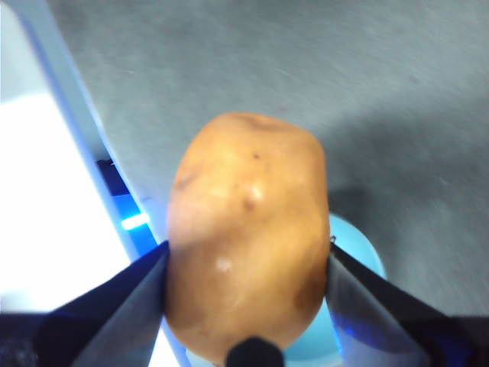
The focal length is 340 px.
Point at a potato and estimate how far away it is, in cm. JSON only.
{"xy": [248, 215], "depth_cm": 10.9}
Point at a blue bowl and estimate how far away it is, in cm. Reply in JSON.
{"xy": [316, 349], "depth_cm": 26.3}
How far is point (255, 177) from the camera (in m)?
0.111
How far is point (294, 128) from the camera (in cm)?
13.2
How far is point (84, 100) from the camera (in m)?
0.298
